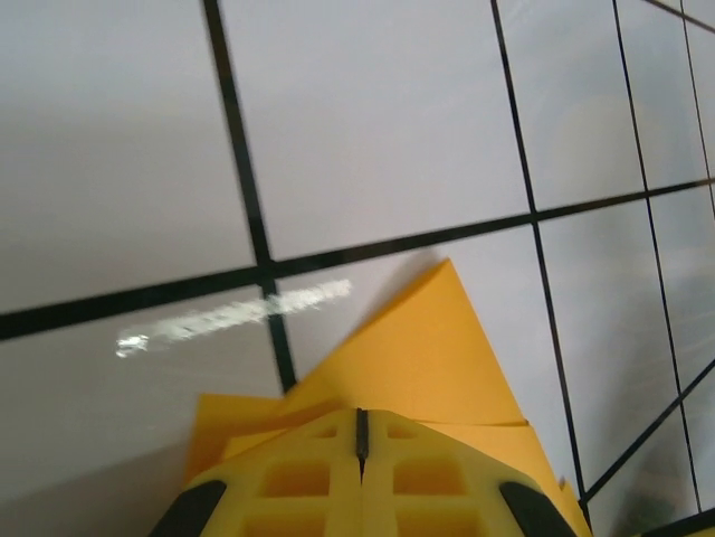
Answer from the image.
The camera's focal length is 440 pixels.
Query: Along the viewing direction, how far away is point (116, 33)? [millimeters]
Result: approx. 76 mm
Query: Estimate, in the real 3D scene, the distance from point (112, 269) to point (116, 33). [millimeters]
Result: approx. 41 mm
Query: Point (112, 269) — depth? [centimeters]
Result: approx. 7.3 cm
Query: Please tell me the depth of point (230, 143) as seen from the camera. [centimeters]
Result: approx. 8.7 cm
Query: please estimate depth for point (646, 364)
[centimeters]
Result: approx. 19.2 cm
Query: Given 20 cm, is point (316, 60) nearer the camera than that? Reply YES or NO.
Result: YES
